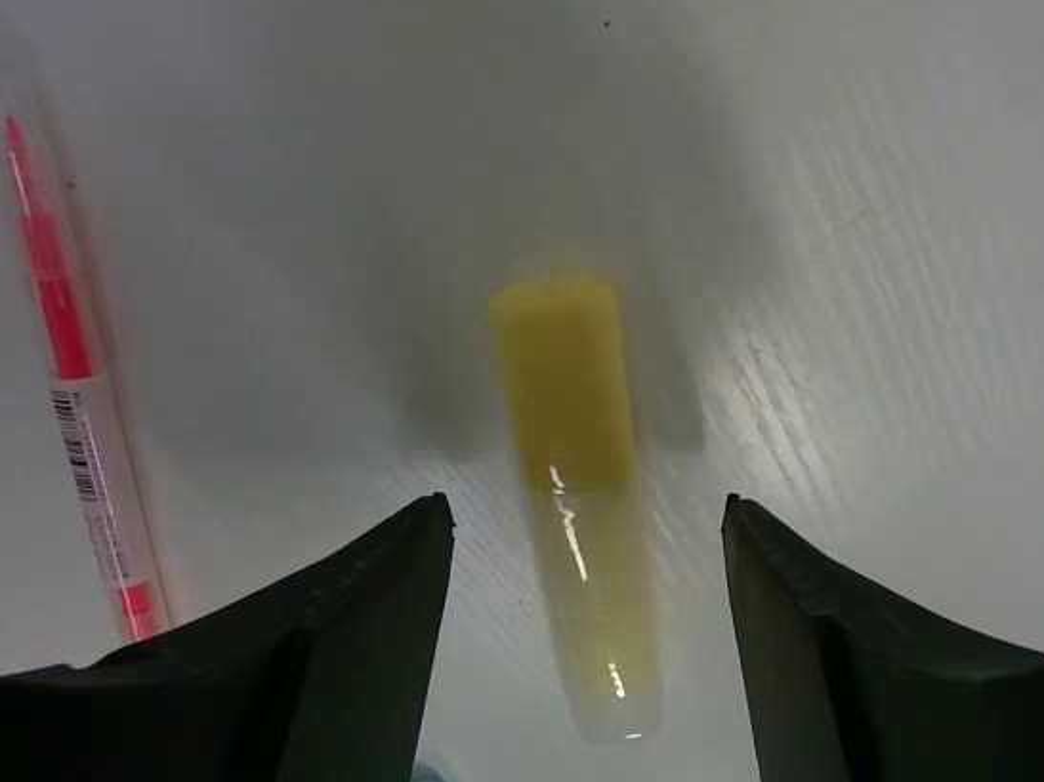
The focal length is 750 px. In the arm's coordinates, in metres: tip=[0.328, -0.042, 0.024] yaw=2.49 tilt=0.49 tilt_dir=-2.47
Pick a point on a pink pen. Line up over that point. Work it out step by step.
Pink pen: at (83, 399)
Spot straight below the gripper: (580, 494)
Offset right in the image ≈ -0.096 m
Offset up in the image ≈ 0.022 m
Image right, in the arm's axes = (cos(yaw), sin(yaw)) = (cos(2.49), sin(2.49)) = (-0.795, 0.606)
Image up, in the arm's axes = (-sin(yaw), cos(yaw)) = (-0.606, -0.795)
Move = offset right × image right + offset up × image up = -0.096 × (-0.795, 0.606) + 0.022 × (-0.606, -0.795) = (0.063, -0.076) m
Goal = tip + move = (0.328, -0.042) + (0.063, -0.076) = (0.391, -0.118) m
Length of the move = √(0.063² + (-0.076)²) = 0.099 m
Lined up before moving (within 0.02 m)? 0.099 ≥ 0.02, so no
